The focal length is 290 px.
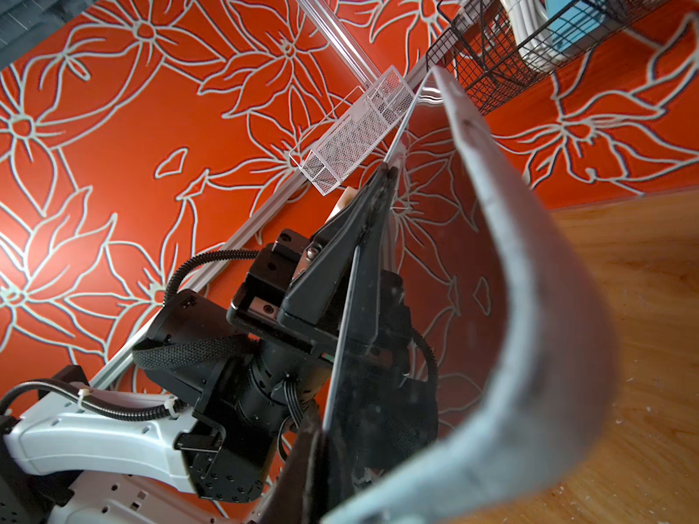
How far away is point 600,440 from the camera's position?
311 millimetres

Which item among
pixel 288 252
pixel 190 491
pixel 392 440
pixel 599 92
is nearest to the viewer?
pixel 392 440

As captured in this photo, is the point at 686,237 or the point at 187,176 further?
the point at 187,176

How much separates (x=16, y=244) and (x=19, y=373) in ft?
0.745

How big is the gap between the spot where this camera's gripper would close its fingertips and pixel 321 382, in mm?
91

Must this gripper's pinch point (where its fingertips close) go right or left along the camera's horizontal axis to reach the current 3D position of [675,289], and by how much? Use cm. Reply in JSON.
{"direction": "right", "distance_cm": 38.4}

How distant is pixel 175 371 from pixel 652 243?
0.587m

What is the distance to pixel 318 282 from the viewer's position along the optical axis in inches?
5.68

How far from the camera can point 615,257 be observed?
0.444 m

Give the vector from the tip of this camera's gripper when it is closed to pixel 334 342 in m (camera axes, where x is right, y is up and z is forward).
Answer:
(-0.004, 0.009, 0.058)

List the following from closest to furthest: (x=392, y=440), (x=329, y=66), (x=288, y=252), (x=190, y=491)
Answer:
(x=392, y=440) → (x=288, y=252) → (x=190, y=491) → (x=329, y=66)

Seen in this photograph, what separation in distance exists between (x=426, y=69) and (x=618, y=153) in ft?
1.182

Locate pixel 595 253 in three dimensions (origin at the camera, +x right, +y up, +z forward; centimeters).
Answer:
(38.7, 1.4, 47.6)

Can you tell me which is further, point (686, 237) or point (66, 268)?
point (66, 268)

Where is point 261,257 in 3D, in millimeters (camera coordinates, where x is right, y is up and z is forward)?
(-54, 3, 179)

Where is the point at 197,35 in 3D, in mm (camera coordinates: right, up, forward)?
(-338, 471, 627)

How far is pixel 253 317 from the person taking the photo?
0.161m

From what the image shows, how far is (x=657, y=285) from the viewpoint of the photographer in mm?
377

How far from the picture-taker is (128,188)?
23.20 inches

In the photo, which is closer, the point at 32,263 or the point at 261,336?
the point at 261,336

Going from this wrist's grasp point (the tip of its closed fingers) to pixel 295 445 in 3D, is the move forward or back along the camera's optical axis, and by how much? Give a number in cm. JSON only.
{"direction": "back", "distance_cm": 1.9}

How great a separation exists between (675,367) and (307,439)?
413 millimetres

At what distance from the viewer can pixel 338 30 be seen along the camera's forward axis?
0.698 metres

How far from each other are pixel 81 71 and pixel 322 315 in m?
0.769

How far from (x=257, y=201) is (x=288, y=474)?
656mm

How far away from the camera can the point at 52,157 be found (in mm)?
549

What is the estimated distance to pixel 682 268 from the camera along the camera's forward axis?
1.209 feet
